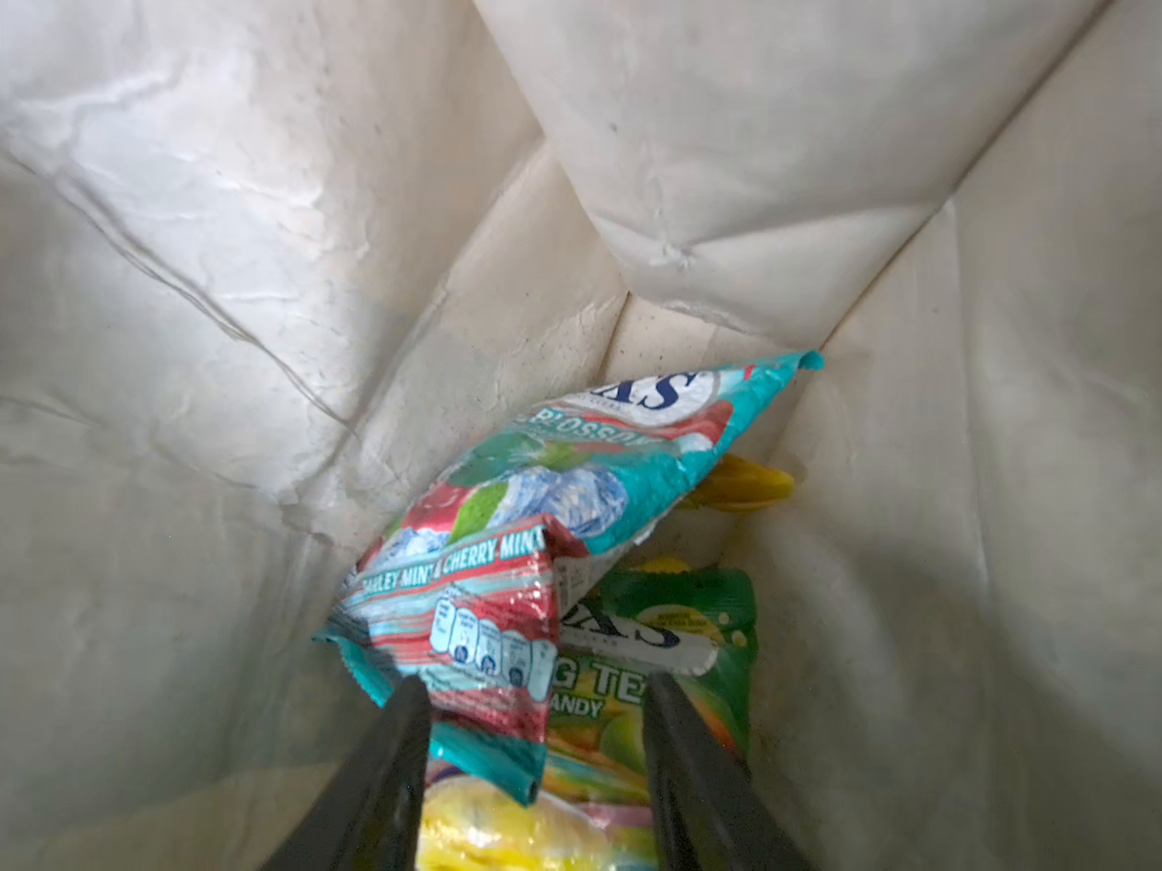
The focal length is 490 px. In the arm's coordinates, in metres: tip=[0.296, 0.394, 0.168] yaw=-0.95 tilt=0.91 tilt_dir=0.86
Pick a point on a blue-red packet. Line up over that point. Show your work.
Blue-red packet: at (540, 512)
Going straight down, the gripper lands at: (554, 694)
Error right in the picture ~ -0.001 m
Error up in the picture ~ 0.038 m
Picture right, in the arm's axes = (cos(yaw), sin(yaw)) = (cos(-0.95), sin(-0.95)) = (0.582, -0.813)
Picture up, in the arm's axes = (-sin(yaw), cos(yaw)) = (0.813, 0.582)
Move = error right * picture right + error up * picture up = -0.001 * (0.582, -0.813) + 0.038 * (0.813, 0.582) = (0.030, 0.023) m
New position = tip + move = (0.296, 0.394) + (0.030, 0.023) = (0.326, 0.417) m
Length of the move = sqrt(0.030**2 + 0.023**2) = 0.038 m
Lined up already (within 0.02 m)? 0.038 >= 0.02, so no
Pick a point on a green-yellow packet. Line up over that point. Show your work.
Green-yellow packet: at (667, 641)
Going straight down, the gripper lands at: (554, 694)
Error right in the picture ~ 0.022 m
Error up in the picture ~ 0.010 m
Picture right, in the arm's axes = (cos(yaw), sin(yaw)) = (cos(-0.95), sin(-0.95)) = (0.582, -0.813)
Picture up, in the arm's axes = (-sin(yaw), cos(yaw)) = (0.813, 0.582)
Move = error right * picture right + error up * picture up = 0.022 * (0.582, -0.813) + 0.010 * (0.813, 0.582) = (0.021, -0.012) m
New position = tip + move = (0.296, 0.394) + (0.021, -0.012) = (0.317, 0.382) m
Length of the move = sqrt(0.021**2 + (-0.012)**2) = 0.024 m
Lined up already (within 0.02 m)? 0.024 >= 0.02, so no
